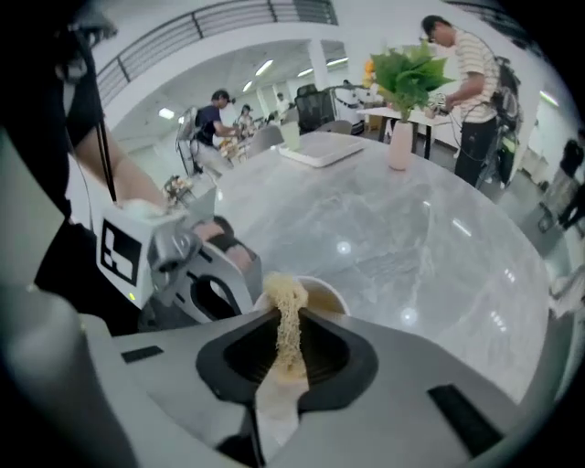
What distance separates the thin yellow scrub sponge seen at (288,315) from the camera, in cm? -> 9 cm
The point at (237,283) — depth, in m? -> 0.12 m
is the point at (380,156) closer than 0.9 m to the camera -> yes
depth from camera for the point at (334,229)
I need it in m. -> 0.24 m
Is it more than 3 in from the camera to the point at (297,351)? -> yes
